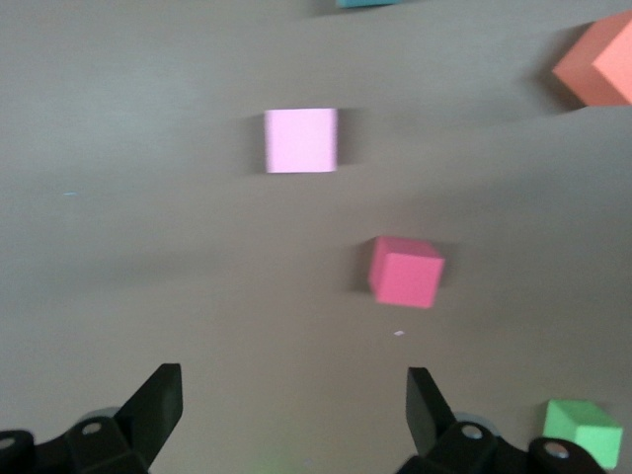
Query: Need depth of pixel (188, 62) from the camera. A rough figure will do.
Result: 39 cm
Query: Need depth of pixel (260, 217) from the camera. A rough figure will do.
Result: 45 cm
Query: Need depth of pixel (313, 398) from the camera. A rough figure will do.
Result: 54 cm
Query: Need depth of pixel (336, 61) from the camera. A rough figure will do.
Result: 40 cm
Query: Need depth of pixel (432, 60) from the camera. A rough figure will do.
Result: 40 cm
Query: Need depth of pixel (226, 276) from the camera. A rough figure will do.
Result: 48 cm
